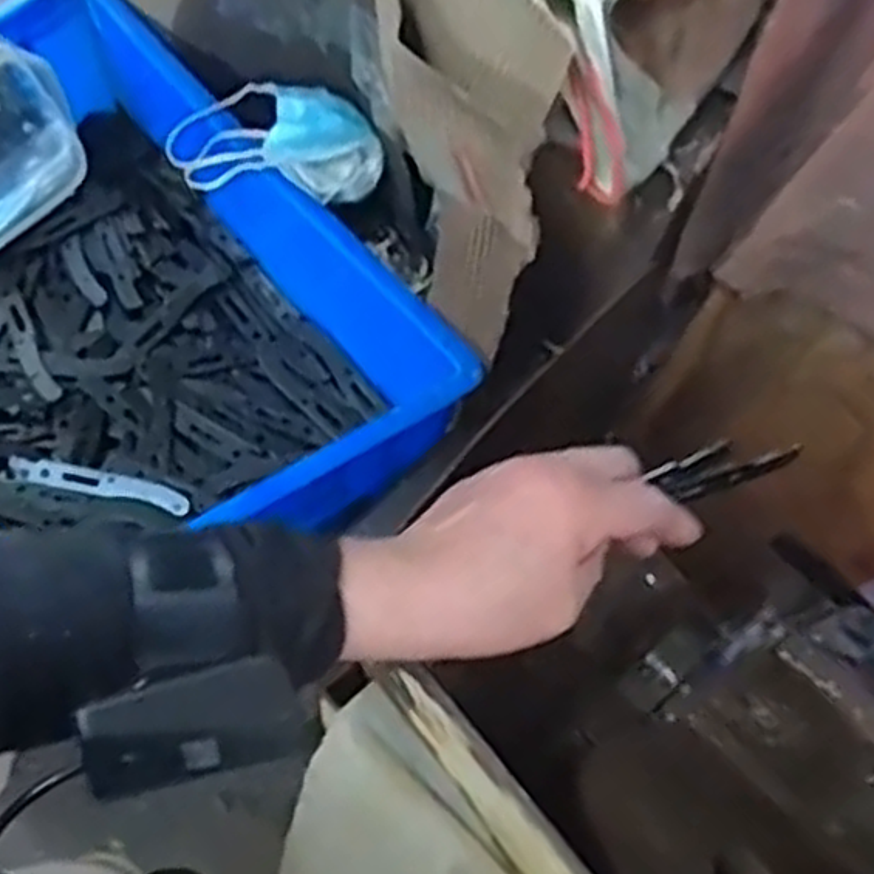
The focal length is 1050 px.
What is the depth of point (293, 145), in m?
0.62
